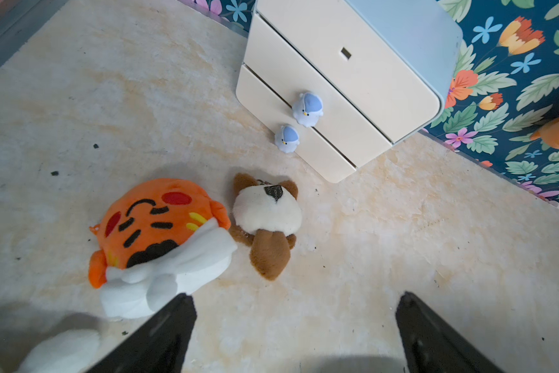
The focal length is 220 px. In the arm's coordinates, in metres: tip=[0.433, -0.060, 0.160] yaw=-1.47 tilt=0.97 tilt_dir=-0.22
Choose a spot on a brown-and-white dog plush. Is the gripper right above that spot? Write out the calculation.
Brown-and-white dog plush: pixel (265, 209)
Where the gripper would land: (239, 295)
Gap right in the picture: about 0.009 m
Gap up in the picture: about 0.072 m
Picture right, in the arm's axes = (cos(yaw), sin(yaw)) = (cos(-1.47), sin(-1.47)) = (0.101, -0.995)
Picture up, in the arm's axes = (-sin(yaw), cos(yaw)) = (0.995, 0.101)
Move = gap right * picture right + gap up * picture up = 0.009 * (0.101, -0.995) + 0.072 * (0.995, 0.101) = (0.073, -0.002) m
Target = tip + move = (0.433, -0.060) + (0.073, -0.002) = (0.506, -0.062) m
Distance to move = sqrt(0.073^2 + (-0.002)^2) = 0.073 m
Lined up (within 0.02 m)? 0.073 >= 0.02, so no
